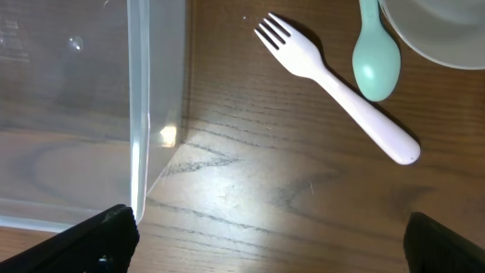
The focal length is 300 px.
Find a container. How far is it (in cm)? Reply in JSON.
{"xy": [78, 22], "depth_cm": 22.9}
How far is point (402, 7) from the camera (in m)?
0.210
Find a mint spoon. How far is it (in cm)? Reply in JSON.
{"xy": [376, 56], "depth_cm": 21.2}
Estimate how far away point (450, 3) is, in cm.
20.7
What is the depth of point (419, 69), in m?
0.221
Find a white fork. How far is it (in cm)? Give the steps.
Pixel: (297, 54)
Endpoints: (266, 24), (411, 161)
Size in the image = √((411 - 266)² + (161 - 24)²) = 199 px
Actual size ≈ 15.3 cm
Distance = focal length · actual size / size in the image = 300 · 15.3 / 199 = 23.1 cm
